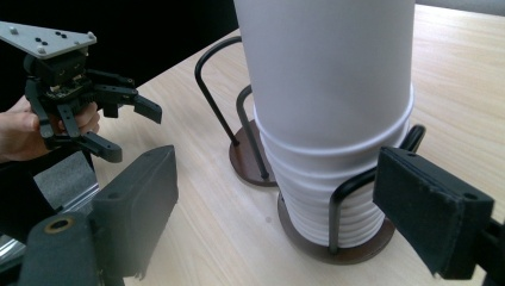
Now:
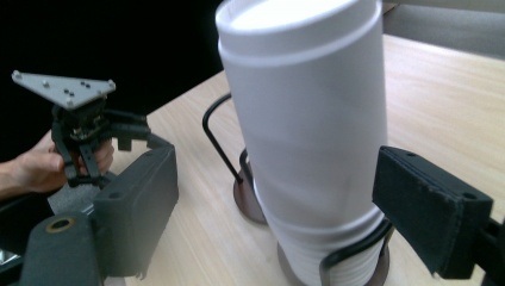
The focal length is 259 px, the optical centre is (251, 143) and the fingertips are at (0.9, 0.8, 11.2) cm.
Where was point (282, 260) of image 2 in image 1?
[283, 218]
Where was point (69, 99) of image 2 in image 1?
[41, 47]
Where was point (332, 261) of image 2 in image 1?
[345, 191]
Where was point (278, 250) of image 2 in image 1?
[278, 209]
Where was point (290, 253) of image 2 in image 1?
[291, 202]
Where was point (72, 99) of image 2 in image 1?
[44, 47]
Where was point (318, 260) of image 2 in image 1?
[326, 199]
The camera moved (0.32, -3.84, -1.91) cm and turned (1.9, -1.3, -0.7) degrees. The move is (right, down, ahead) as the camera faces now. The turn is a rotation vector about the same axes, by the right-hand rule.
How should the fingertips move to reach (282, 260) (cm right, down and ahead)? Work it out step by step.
Match in image 1: (283, 218)
Lens distortion: small
Without the rotation = (283, 218) rotated by (-1.9, 1.3, 0.7) degrees = (288, 228)
Disparity in y = 228 − 260 = -32 px
Pixels from centre = 228 − 143 = 85 px
Depth = (focal length × move down − pixels from centre × move ahead) ÷ disparity = (259 × (-3.84) − 85 × (-1.91)) ÷ (-32) = (-994.56 − (-162.35)) ÷ (-32) = -832.21 ÷ (-32) = 26.0 cm
Right of the camera = (x − centre x) × depth ÷ focal length = (282 − 251) × 26.0 ÷ 259 = 3.1 cm
Down from the camera = (y − centre y) × depth ÷ focal length = (260 − 143) × 26.0 ÷ 259 = 11.7 cm
From the fingertips = (right, down, depth) − fingertips = (3.1, 11.7, 26.0) − (0.9, 0.8, 11.2) = (2.2, 10.9, 14.8) cm
Between the fingers? no
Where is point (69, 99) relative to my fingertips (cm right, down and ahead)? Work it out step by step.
Match in image 1: (41, 47)
Lens distortion: small
Without the rotation = (41, 47) rotated by (-1.9, 1.3, 0.7) degrees = (54, 56)
Disparity in y = 56 − 99 = -43 px
Pixels from centre = 56 − 143 = -87 px
Depth = (focal length × move down − pixels from centre × move ahead) ÷ disparity = (259 × (-3.84) − (-87) × (-1.91)) ÷ (-43) = (-994.56 − 166.17) ÷ (-43) = -1160.73 ÷ (-43) = 27.0 cm
Right of the camera = (x − centre x) × depth ÷ focal length = (69 − 251) × 27.0 ÷ 259 = -19.0 cm
Down from the camera = (y − centre y) × depth ÷ focal length = (99 − 143) × 27.0 ÷ 259 = -4.6 cm
From the fingertips = (right, down, depth) − fingertips = (-19.0, -4.6, 27.0) − (0.9, 0.8, 11.2) = (-19.9, -5.4, 15.8) cm
Between the fingers? no
